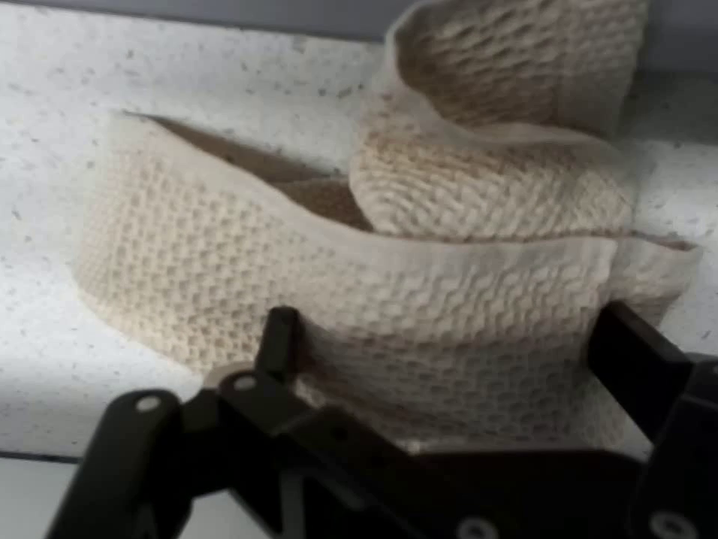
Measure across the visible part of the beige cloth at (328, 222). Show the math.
Actual size: about 15.5 cm
Edges: (86, 222), (631, 222)
Size in pixels = 631 - 86 = 545 px
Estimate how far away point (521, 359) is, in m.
0.141
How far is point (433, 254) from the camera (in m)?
0.128
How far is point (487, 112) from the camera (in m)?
0.129
